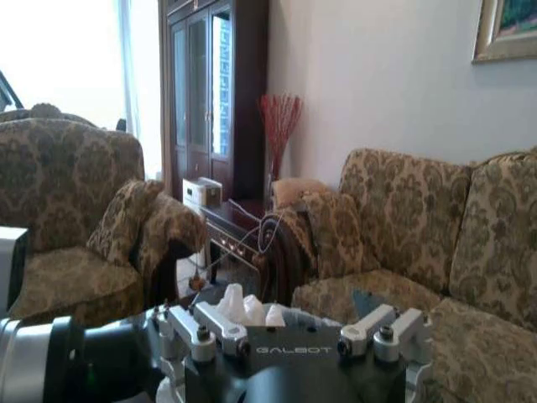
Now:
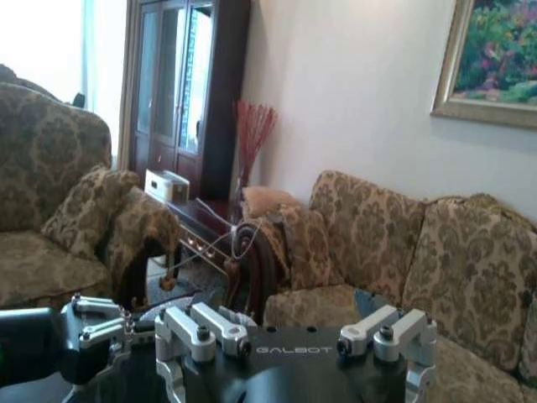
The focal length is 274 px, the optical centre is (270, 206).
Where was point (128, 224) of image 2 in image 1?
[154, 229]
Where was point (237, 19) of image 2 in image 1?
[255, 15]
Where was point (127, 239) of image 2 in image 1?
[153, 243]
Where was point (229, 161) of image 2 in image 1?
[260, 158]
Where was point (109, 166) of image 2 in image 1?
[142, 179]
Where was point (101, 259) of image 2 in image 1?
[133, 265]
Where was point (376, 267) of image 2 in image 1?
[415, 246]
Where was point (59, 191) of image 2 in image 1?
[100, 207]
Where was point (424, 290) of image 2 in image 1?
[476, 267]
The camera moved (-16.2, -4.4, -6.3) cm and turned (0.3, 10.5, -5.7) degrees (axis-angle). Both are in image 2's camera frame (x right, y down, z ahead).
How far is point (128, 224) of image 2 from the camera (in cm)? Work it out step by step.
In image 1: (154, 229)
Lens distortion: small
Corrected for the turn = (154, 229) rotated by (-0.3, -10.5, 5.7) degrees = (87, 217)
Shift in x = 87 − 128 = -41 px
Pixels from centre = 87 − 270 = -183 px
Depth = (focal length × move right − pixels from centre × move ahead) / shift = (274 × (-16.2) − (-183) × (-6.3)) / (-41) = (-4438.8 − 1152.9) / (-41) = -5591.7 / (-41) = 136.4 cm
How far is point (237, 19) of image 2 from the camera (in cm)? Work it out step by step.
In image 1: (255, 15)
Lens distortion: small, but non-square pixels can throw off triangulation
Estimated depth ≈ 270.1 cm
